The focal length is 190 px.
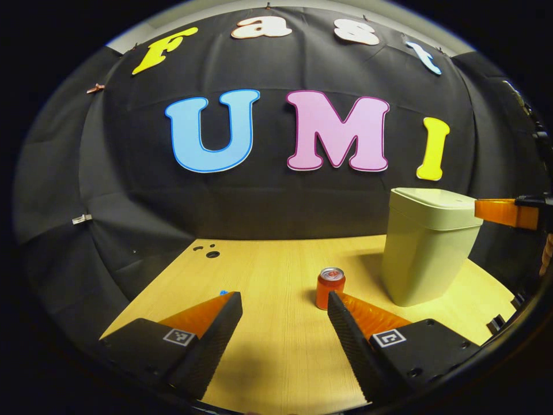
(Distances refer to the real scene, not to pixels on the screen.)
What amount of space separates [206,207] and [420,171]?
0.849 metres

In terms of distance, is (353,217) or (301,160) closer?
(301,160)

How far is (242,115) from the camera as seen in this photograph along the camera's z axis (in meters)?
0.531

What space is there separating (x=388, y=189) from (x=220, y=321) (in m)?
0.691

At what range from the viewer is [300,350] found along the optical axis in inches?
9.96

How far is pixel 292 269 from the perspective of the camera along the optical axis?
0.549m

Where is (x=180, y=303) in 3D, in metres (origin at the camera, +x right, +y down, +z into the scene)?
(-0.263, 0.287, 0.384)

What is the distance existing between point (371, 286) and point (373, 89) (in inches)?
29.01

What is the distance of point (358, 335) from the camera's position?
2.88 inches

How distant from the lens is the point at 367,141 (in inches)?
21.03

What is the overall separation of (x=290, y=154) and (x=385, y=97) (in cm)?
44.1

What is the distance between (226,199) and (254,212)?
11.6cm

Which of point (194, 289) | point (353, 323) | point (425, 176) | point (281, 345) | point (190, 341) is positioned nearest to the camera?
point (190, 341)

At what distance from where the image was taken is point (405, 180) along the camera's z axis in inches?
22.46

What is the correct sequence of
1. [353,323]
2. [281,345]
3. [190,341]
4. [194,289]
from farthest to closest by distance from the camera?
1. [194,289]
2. [281,345]
3. [353,323]
4. [190,341]

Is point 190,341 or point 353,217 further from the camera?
point 353,217

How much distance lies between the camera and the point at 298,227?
0.686 meters

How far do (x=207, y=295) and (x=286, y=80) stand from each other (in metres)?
0.790

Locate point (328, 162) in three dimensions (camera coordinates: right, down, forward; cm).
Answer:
(17.1, -17.0, 57.9)

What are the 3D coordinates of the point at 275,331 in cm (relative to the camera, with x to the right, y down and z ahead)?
(-0.7, 30.0, 31.3)

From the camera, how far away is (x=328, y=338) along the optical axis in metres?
0.276

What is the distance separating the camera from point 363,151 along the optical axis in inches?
21.59

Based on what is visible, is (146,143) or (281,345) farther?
(146,143)
